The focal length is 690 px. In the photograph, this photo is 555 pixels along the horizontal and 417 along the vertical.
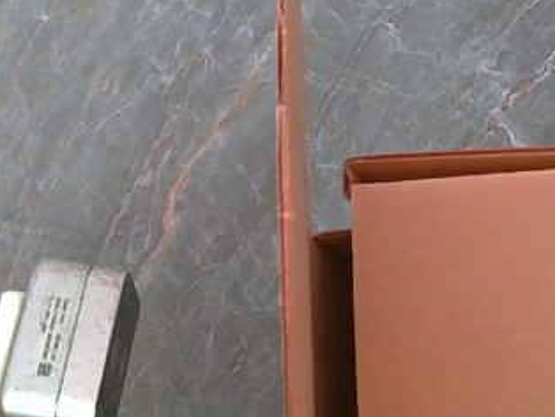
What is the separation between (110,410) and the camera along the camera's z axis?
0.563 ft

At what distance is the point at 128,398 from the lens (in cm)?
30.8

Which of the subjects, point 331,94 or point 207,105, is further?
point 207,105

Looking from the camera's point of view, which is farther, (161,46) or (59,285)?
(161,46)

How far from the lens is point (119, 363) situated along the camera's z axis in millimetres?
175

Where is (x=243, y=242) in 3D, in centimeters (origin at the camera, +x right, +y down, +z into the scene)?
(-1.3, 1.4, 27.7)

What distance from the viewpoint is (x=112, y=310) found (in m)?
0.173

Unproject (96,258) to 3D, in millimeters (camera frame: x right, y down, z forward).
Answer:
(-90, 26, 347)

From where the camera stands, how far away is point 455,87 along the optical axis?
225mm

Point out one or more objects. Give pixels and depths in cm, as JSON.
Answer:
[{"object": "grey module", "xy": [66, 347], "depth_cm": 16.9}]

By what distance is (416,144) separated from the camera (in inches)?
9.09

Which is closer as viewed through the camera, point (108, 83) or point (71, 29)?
point (108, 83)

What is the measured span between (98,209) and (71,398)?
200mm

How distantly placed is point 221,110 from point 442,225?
8.17 inches

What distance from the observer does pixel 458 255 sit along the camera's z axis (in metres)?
0.105

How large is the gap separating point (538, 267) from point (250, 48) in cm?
21.7

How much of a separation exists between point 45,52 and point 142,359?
212mm

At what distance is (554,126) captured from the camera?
0.199 m
